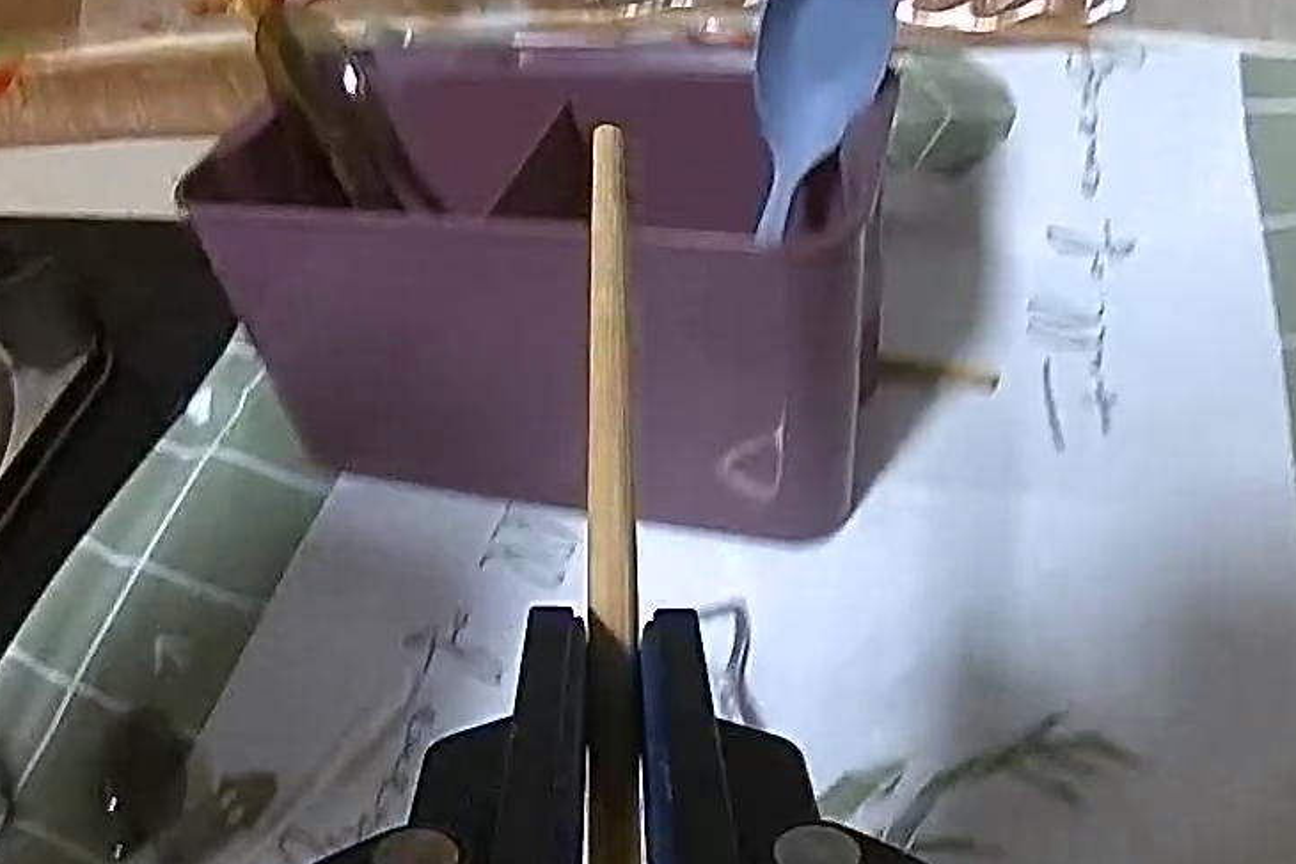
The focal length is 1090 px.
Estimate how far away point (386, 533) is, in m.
0.331
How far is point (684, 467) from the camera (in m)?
0.291
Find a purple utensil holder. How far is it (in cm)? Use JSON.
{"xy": [421, 348], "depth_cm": 29.1}
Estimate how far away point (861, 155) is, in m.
0.251
